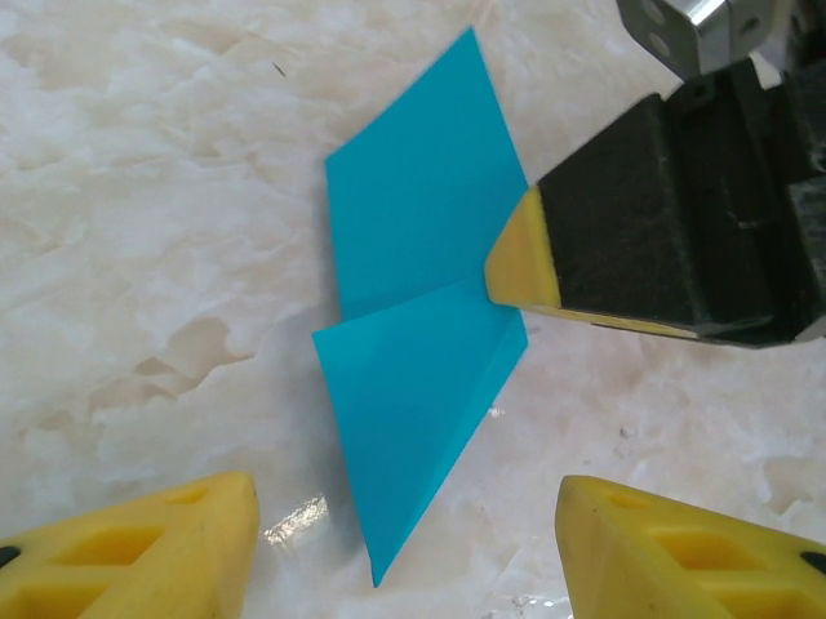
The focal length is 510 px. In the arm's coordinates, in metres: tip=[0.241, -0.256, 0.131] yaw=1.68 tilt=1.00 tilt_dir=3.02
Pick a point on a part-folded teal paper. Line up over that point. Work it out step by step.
Part-folded teal paper: pixel (422, 329)
Spot straight below the gripper: (303, 544)
Error right in the picture ≈ 0.023 m
Error up in the picture ≈ 0.065 m
Picture right, in the arm's axes = (cos(yaw), sin(yaw)) = (cos(1.68), sin(1.68)) = (-0.109, 0.994)
Picture up, in the arm's axes = (-sin(yaw), cos(yaw)) = (-0.994, -0.109)
Move = error right × picture right + error up × picture up = 0.023 × (-0.109, 0.994) + 0.065 × (-0.994, -0.109) = (-0.067, 0.016) m
Goal = tip + move = (0.241, -0.256) + (-0.067, 0.016) = (0.174, -0.240) m
Distance to move = √((-0.067)² + 0.016²) = 0.069 m
Lined up to begin with (within 0.02 m)? 0.069 ≥ 0.02, so no
